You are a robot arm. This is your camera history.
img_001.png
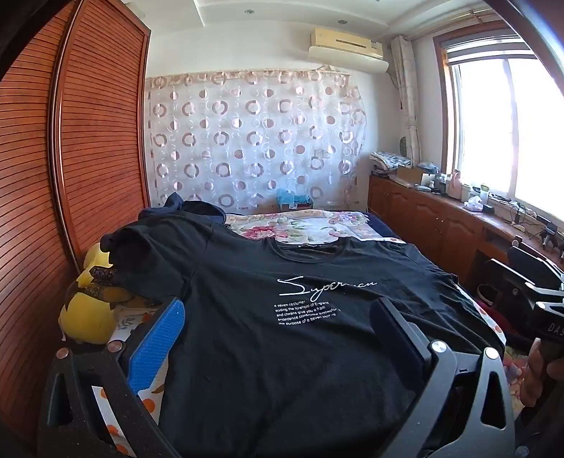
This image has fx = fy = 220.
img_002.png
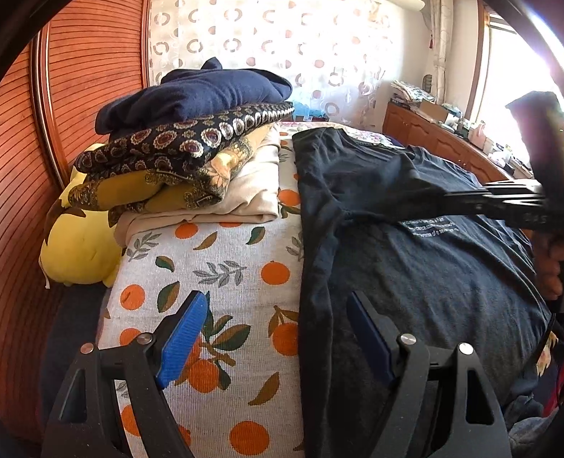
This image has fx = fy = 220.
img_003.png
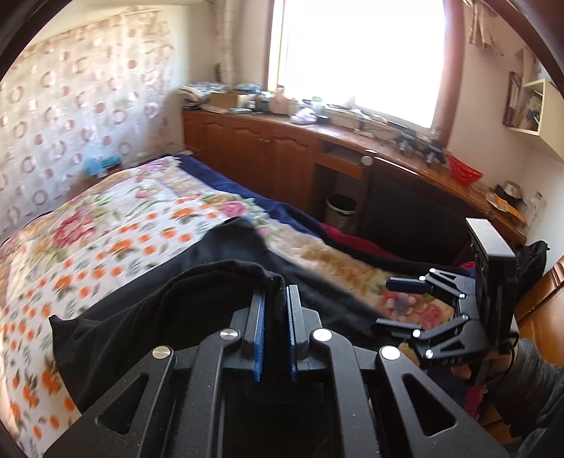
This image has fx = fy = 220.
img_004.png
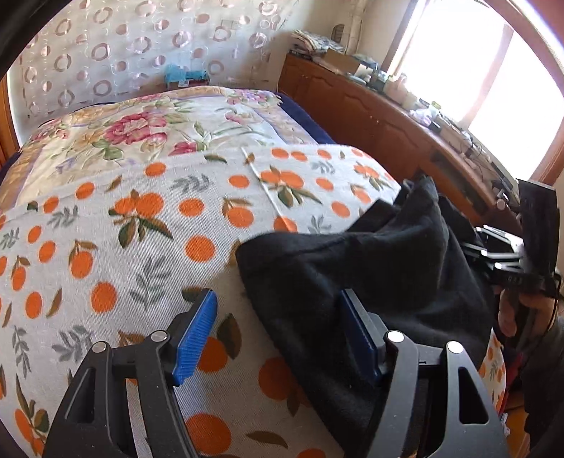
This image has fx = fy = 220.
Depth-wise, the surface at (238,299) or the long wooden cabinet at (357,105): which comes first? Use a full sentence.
Measured from the camera, the closer of the surface at (238,299) and the long wooden cabinet at (357,105) is the surface at (238,299).
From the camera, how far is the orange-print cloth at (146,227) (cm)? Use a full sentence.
The orange-print cloth at (146,227) has a depth from the camera of 14.1 cm.
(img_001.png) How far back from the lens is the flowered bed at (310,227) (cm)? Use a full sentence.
The distance between the lens and the flowered bed at (310,227) is 136.8 cm.
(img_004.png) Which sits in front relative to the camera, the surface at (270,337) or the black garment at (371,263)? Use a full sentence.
Out of the surface at (270,337) and the black garment at (371,263), closest to the camera is the surface at (270,337).
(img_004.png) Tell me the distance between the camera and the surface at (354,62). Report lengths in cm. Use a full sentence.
Relative to the camera, the surface at (354,62) sits at a depth of 118.9 cm.
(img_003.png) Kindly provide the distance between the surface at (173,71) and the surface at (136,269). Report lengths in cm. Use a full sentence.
The estimated distance from the surface at (136,269) to the surface at (173,71) is 208.7 cm.
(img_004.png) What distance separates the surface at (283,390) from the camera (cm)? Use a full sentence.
Relative to the camera, the surface at (283,390) sits at a depth of 10.2 cm.
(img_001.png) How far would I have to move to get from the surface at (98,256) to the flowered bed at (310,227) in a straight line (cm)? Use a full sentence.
The distance of the surface at (98,256) from the flowered bed at (310,227) is about 114.0 cm.
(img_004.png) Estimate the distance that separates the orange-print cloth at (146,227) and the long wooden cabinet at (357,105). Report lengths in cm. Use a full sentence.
The segment joining the orange-print cloth at (146,227) and the long wooden cabinet at (357,105) has a length of 148.2 cm.
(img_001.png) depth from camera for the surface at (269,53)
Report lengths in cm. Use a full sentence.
The surface at (269,53) lies at roughly 170.0 cm from the camera.
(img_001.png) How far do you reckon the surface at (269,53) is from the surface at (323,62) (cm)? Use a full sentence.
Taking depth into account, the surface at (269,53) and the surface at (323,62) are 54.8 cm apart.
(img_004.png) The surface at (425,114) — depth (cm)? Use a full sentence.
The camera's distance to the surface at (425,114) comes out to 101.5 cm.
